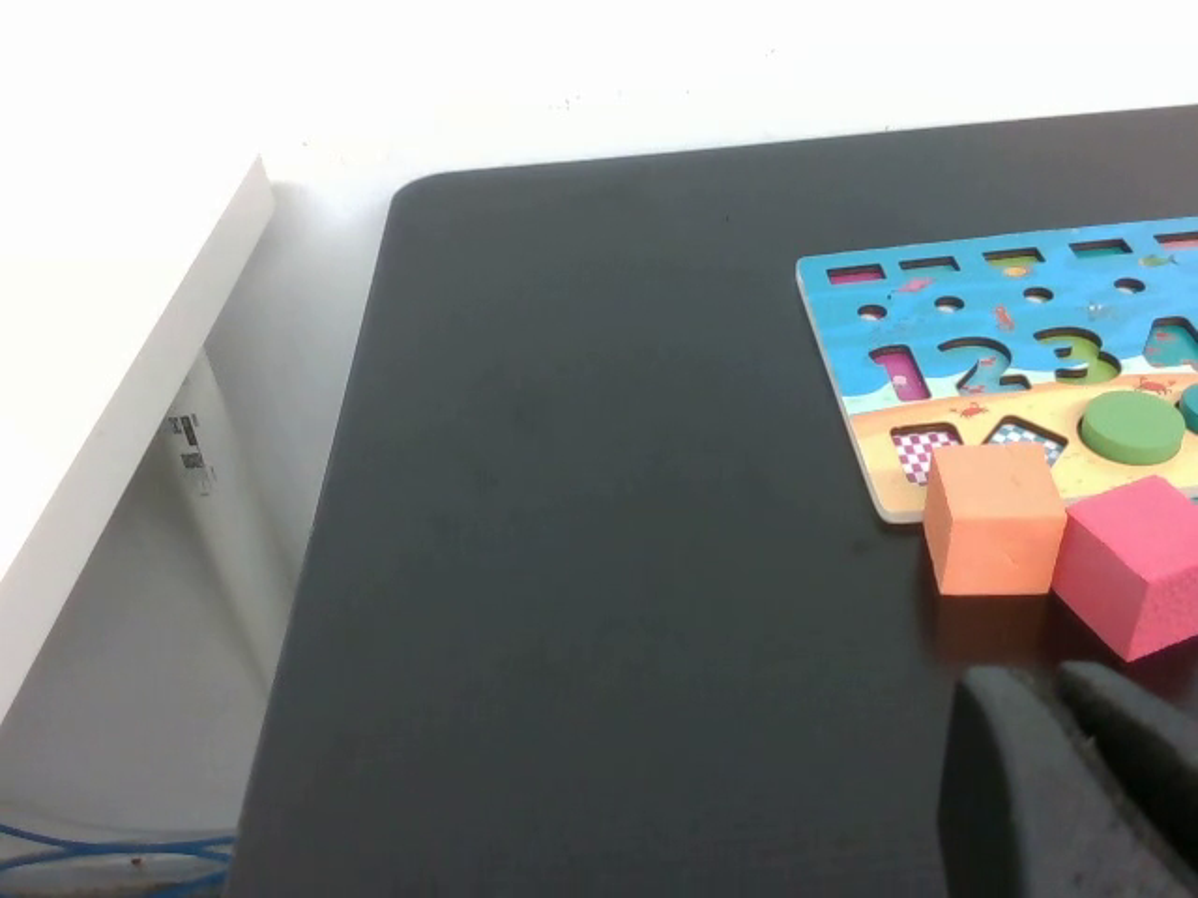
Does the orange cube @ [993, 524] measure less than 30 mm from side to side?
No
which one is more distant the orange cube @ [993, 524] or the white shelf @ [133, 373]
The white shelf
